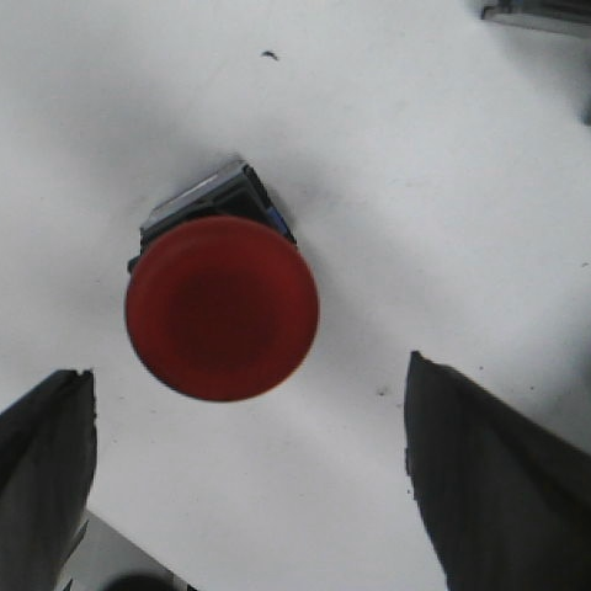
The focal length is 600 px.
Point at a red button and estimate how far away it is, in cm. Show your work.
Position in the image: (221, 307)
Edges: (126, 309), (318, 309)
Size in the image = 318 − 126 = 192 px
Actual size ≈ 3.8 cm
Distance = focal length × actual size ÷ size in the image = 600 × 3.8 ÷ 192 = 11.9 cm
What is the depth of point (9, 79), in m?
0.174
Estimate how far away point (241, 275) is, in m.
0.116
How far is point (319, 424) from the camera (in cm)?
21.4
